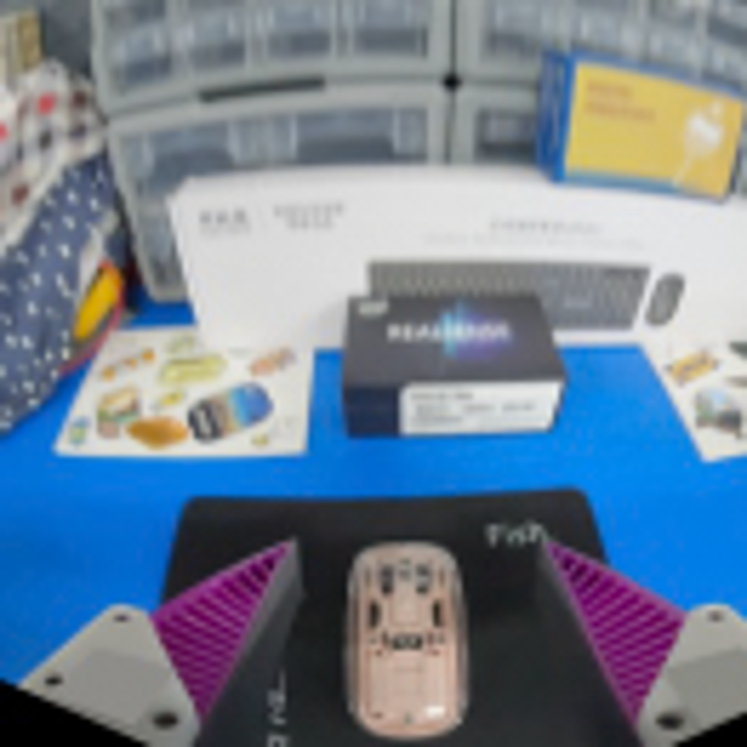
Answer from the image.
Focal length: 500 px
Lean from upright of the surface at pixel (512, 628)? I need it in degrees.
approx. 89°
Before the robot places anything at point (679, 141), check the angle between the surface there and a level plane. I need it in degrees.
approx. 89°
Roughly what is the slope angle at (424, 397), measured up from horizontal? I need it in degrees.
approx. 87°
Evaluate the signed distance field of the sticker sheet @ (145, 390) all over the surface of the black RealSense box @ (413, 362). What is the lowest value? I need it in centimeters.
approx. 3.2 centimeters
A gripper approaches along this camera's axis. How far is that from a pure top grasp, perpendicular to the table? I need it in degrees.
approx. 47°
